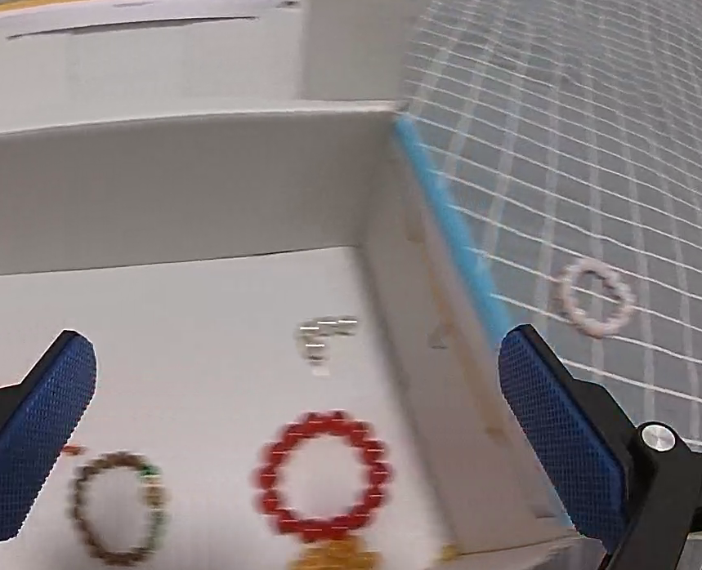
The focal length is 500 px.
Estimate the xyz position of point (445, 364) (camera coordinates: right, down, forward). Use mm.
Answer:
(48, 41, 248)

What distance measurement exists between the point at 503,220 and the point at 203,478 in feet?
0.990

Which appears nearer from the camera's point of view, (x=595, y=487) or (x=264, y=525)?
(x=595, y=487)

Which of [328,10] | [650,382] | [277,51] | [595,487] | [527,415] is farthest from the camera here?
[277,51]

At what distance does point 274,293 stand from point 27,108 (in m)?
0.304

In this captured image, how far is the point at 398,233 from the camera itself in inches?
11.22

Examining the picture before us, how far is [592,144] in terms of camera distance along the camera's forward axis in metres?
0.514

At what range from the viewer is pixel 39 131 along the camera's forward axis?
207mm

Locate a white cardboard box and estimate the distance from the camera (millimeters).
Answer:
(135, 186), 256 millimeters

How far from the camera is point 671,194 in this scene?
1.593 ft

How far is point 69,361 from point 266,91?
0.408 metres

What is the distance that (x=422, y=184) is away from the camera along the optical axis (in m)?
0.245

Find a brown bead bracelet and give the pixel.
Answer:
(118, 509)

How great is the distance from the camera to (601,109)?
56.9cm

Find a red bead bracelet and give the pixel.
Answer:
[323,474]

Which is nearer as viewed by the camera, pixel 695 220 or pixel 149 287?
pixel 149 287

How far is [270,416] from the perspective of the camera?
0.278 m

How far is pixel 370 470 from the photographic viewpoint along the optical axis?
268 millimetres

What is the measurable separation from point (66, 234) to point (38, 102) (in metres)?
0.209

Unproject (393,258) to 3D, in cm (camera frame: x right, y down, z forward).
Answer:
(2.5, -1.5, 29.7)
